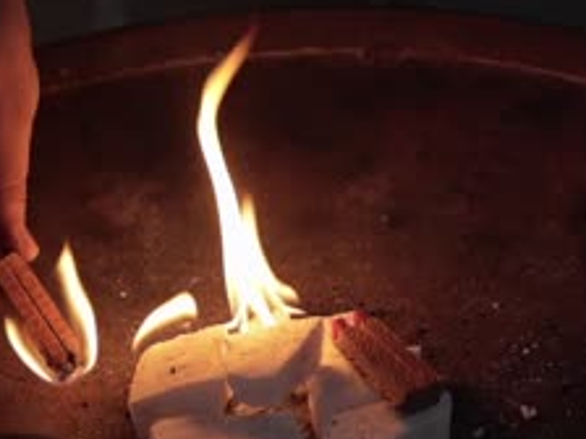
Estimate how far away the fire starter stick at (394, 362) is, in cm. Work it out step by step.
Endpoints: (335, 315), (431, 405)
Actual size ≈ 3.3 cm
Size in the image = √((431 - 335)² + (405 - 315)²) = 132 px
Focal length ≈ 1870 px
Distance from the camera = focal length · actual size / size in the image = 1870 · 3.3 / 132 = 46.8 cm
